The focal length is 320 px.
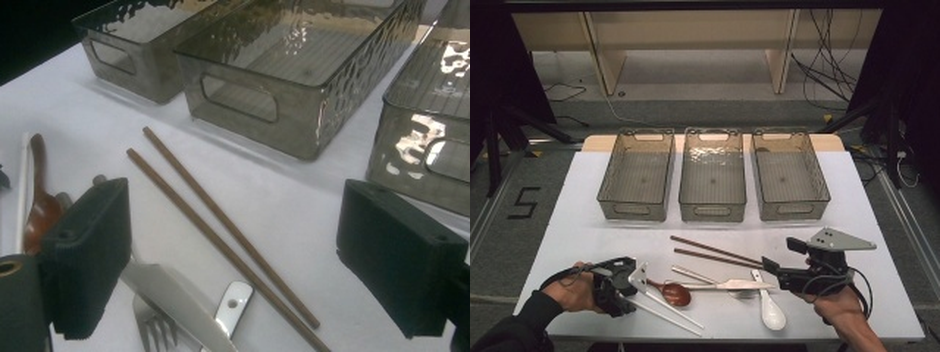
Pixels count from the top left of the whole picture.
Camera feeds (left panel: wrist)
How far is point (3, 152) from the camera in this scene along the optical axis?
34.7cm

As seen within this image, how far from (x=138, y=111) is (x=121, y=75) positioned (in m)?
0.06

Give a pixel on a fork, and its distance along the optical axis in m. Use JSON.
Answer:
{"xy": [156, 326], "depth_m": 0.200}

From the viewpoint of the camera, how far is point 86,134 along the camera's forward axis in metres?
0.35

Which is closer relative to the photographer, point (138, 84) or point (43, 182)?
point (43, 182)

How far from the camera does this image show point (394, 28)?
316 millimetres

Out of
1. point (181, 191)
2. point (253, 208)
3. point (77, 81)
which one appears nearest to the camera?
point (253, 208)

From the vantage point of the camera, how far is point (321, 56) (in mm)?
403

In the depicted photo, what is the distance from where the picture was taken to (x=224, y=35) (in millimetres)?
352

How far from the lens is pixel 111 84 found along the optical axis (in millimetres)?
422

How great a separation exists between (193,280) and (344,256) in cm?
14.6

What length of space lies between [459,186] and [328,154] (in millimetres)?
99

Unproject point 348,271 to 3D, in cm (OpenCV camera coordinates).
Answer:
(7.5, 6.4, 21.8)

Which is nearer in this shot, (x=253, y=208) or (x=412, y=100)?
(x=253, y=208)

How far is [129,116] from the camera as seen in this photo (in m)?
0.37

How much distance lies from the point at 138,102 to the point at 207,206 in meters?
0.19

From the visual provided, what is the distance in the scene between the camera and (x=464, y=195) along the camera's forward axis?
8.77 inches

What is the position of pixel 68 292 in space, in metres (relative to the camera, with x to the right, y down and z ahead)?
(-0.034, 0.024, 0.062)
